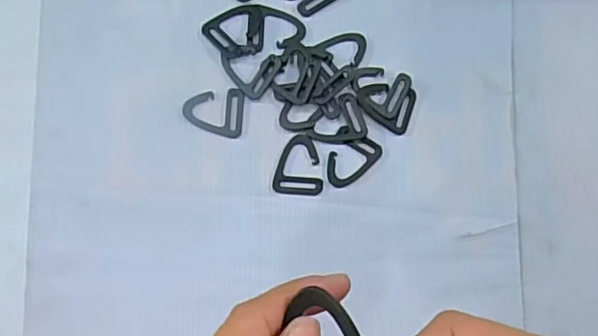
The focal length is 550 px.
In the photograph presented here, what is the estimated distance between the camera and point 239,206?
402 mm

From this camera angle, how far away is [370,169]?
0.41m

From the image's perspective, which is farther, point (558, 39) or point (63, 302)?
point (558, 39)

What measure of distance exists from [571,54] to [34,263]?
1.415ft

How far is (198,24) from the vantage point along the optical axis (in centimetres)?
41.6

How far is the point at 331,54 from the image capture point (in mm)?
418

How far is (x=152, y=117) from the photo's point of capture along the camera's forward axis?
40.8 centimetres

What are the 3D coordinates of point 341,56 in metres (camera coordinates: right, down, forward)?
(0.032, -0.084, 0.418)

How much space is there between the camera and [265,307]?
193 mm

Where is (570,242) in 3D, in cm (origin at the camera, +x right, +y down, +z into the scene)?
(20.2, 5.6, 41.0)

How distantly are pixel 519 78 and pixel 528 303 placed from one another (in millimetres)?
169

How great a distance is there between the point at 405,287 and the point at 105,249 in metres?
0.22

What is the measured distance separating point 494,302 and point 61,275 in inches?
12.15

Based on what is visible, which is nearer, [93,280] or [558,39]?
[93,280]

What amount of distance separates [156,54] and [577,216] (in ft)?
1.11

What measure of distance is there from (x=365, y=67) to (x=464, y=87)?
0.251ft

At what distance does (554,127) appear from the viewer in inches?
16.47

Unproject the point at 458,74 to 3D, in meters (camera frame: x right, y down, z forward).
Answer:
(0.121, -0.071, 0.420)

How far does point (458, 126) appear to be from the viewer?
414mm

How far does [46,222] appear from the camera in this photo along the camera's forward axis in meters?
0.39
